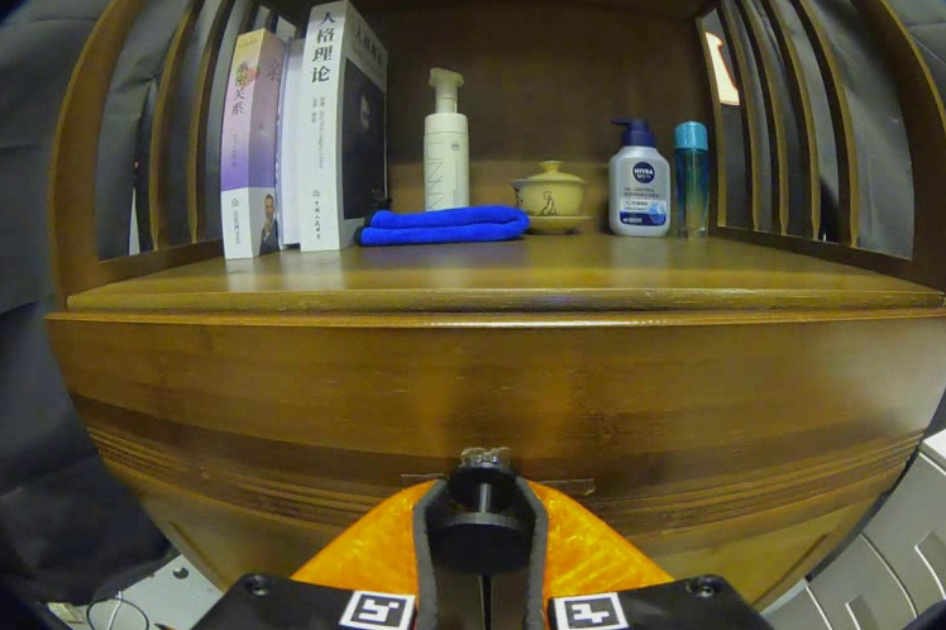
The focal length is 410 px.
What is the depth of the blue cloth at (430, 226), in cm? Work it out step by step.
Actual span ~ 13.4 cm
Opposite edges: (360, 229), (528, 222)
Span in the image = sqrt((528 - 360)**2 + (229 - 222)**2) = 168 px
Depth = focal length * actual span / span in the image = 410 * 13.4 / 168 = 32.7 cm
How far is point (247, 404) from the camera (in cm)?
15.5
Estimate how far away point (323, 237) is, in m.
0.296
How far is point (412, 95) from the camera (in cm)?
42.1
